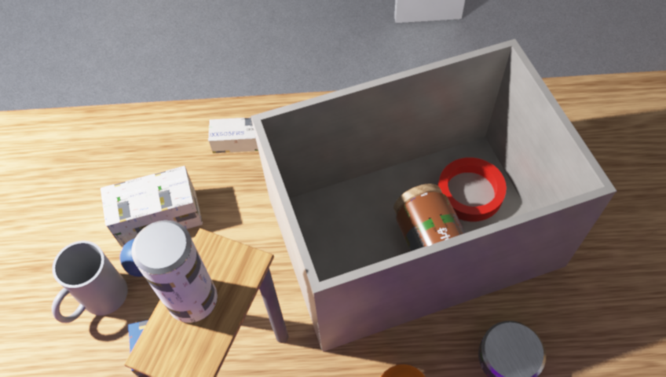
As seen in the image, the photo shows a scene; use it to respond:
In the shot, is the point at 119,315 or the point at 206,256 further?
the point at 119,315

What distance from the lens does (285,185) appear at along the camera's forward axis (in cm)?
100.5

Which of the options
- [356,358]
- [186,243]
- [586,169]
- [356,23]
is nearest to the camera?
[186,243]

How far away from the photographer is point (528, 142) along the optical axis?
0.944 metres

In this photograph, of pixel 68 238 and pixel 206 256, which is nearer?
pixel 206 256

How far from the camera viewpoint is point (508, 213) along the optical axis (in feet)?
3.331

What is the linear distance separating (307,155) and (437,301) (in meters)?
0.278

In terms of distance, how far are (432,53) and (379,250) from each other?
1444 mm

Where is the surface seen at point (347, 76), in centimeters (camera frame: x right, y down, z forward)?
(5.0, -38.3, 224.9)

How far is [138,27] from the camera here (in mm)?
2396

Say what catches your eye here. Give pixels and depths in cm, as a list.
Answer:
- can (175, 270): 57.4 cm

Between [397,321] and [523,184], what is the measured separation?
11.44 inches

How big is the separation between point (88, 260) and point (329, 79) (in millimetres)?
1428

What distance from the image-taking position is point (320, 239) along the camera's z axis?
3.289ft

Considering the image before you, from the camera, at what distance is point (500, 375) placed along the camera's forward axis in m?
0.859

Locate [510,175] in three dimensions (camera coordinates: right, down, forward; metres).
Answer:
(0.281, -0.020, 1.037)

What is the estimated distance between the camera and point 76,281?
946 mm

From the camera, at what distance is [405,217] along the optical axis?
0.944 meters
